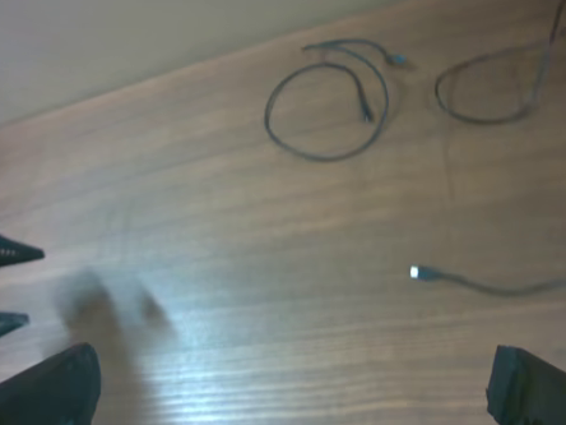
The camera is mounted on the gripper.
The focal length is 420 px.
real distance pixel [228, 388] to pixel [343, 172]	28 centimeters
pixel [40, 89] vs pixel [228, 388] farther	pixel [40, 89]
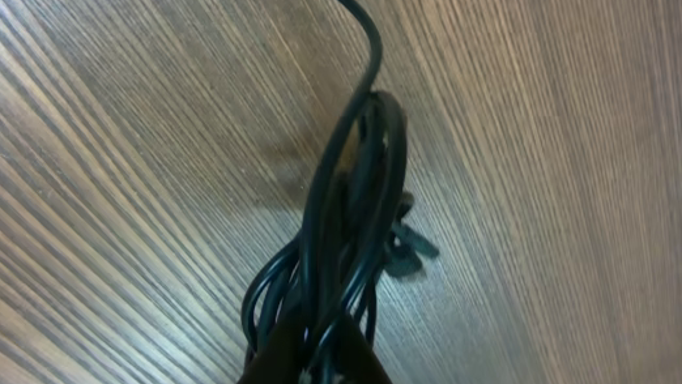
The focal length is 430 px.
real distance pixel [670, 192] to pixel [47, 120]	32 centimeters
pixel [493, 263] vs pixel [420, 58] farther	pixel [493, 263]
